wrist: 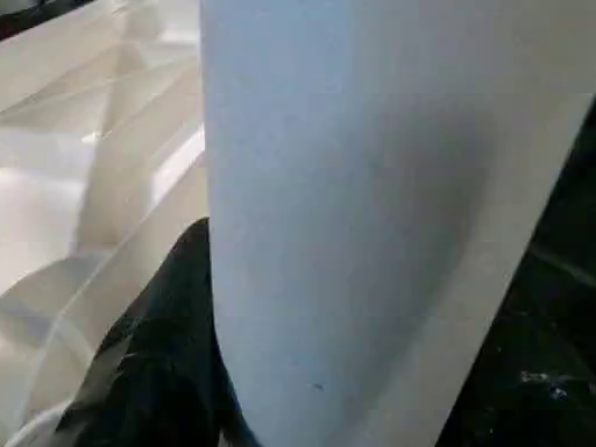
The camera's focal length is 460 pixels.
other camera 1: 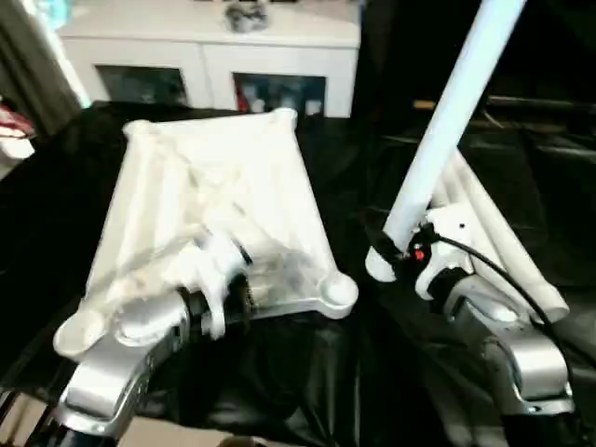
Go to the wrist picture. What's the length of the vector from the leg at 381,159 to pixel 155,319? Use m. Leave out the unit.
0.039
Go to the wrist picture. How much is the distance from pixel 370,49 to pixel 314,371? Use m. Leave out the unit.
0.041
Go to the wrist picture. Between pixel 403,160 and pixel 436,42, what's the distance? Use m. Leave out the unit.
0.012
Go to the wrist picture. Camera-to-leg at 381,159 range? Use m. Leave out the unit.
0.047
